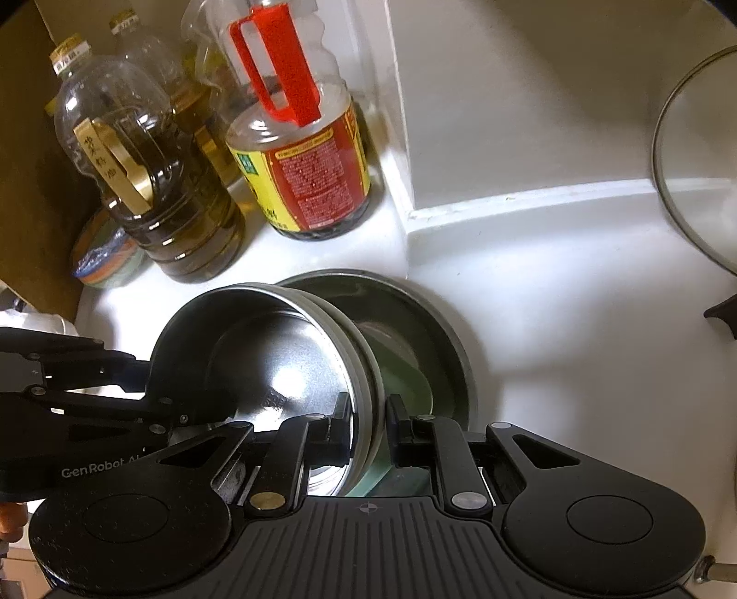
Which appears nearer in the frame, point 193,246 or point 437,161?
point 437,161

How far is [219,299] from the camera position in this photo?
0.150m

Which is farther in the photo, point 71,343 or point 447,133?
point 447,133

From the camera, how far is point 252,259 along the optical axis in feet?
1.147

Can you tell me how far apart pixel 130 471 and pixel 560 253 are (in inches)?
13.54

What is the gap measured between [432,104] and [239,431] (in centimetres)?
20.2

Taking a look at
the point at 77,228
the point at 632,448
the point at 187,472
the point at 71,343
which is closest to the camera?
the point at 187,472

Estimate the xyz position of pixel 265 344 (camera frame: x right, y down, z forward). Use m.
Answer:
(-0.048, 0.011, 0.174)

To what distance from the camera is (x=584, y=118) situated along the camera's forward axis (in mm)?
191

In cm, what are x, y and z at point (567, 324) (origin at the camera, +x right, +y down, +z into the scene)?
(17.5, 0.1, 25.7)

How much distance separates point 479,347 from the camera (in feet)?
0.864

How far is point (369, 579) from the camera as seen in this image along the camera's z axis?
0.041 meters

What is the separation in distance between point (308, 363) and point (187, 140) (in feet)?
0.774

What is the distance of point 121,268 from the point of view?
0.345 m

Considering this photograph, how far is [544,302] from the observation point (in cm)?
26.9

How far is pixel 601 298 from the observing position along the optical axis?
260mm

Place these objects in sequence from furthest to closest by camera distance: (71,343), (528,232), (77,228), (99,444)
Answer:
1. (77,228)
2. (528,232)
3. (71,343)
4. (99,444)

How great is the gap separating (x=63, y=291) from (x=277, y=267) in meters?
0.323

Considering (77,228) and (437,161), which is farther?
(77,228)

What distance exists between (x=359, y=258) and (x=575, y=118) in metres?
0.228

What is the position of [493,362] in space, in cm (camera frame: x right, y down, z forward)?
(10.4, 3.1, 25.6)

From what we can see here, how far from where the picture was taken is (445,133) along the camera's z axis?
0.200 m

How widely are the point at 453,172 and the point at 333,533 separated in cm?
24.1
